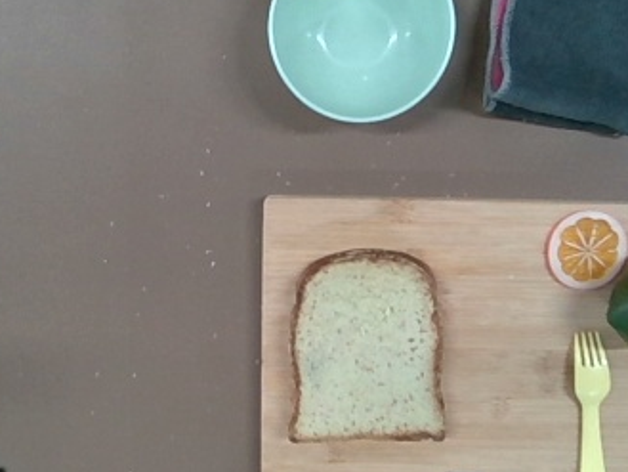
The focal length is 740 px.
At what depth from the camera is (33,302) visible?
0.56 metres

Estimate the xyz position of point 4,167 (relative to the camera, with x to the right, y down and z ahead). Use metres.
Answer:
(-0.231, -0.051, 0.540)

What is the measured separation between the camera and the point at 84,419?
577 millimetres

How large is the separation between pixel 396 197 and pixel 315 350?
0.13m

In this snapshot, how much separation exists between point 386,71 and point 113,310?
0.886 feet

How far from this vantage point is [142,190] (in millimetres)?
544

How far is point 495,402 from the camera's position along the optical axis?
563mm

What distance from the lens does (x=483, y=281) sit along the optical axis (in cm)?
54.5

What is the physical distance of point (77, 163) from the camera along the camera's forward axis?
540mm

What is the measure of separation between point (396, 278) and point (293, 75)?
15.8cm

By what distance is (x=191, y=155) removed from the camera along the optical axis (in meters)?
0.54

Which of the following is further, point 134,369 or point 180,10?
point 134,369

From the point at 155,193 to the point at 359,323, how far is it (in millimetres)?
178

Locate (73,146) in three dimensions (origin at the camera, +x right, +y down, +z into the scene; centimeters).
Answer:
(-17.8, -6.6, 53.7)

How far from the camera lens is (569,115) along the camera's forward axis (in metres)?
0.51

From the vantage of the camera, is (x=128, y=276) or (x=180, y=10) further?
(x=128, y=276)

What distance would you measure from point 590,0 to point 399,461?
361mm

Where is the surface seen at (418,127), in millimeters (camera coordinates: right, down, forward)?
(75, -79, 538)

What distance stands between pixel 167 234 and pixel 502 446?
301 mm

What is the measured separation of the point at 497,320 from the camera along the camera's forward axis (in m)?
0.55
